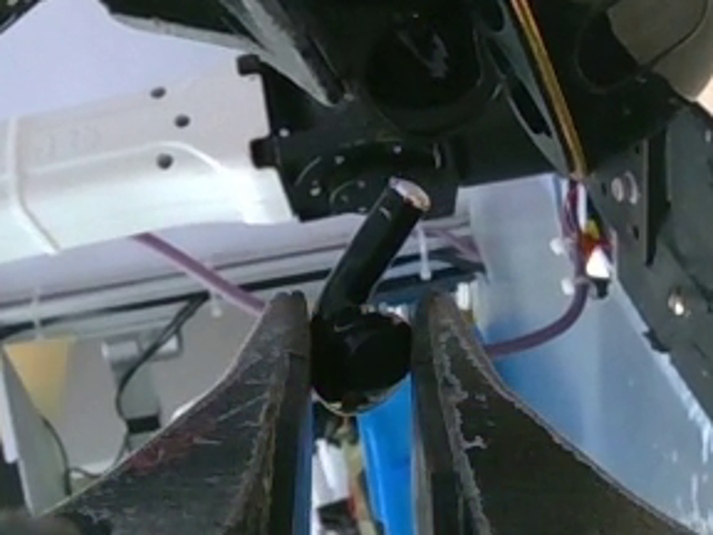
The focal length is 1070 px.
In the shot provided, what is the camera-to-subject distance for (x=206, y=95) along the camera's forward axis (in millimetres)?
477

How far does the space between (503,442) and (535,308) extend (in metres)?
0.63

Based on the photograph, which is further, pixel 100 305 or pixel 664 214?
pixel 100 305

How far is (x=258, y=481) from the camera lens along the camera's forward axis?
0.276 feet

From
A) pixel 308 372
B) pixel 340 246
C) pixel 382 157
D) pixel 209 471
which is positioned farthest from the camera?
pixel 340 246

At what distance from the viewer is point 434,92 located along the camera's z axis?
154 mm

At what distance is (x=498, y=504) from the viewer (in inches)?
3.03

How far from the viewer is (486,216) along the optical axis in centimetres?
81.5

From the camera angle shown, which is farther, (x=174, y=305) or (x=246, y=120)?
(x=174, y=305)

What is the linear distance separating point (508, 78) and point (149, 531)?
9.1 cm

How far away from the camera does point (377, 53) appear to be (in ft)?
0.49

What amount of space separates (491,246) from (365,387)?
27.96 inches

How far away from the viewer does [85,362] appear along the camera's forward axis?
0.90m

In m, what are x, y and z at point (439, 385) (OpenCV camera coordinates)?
(0.008, 0.011, 0.107)

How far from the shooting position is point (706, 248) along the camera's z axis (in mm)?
393

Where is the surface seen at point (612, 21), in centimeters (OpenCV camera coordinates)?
(3.0, -2.9, 12.3)

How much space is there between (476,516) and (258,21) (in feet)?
0.31

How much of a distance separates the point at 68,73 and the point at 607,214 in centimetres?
44.5

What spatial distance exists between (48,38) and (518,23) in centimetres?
68.7

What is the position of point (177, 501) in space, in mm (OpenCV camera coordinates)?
(-13, 17, 79)

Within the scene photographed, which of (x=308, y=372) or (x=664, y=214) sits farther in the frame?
(x=664, y=214)

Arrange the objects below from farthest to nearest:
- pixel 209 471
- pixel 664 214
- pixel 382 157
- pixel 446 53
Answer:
pixel 382 157 > pixel 664 214 > pixel 446 53 > pixel 209 471

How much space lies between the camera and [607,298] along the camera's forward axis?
52.6cm
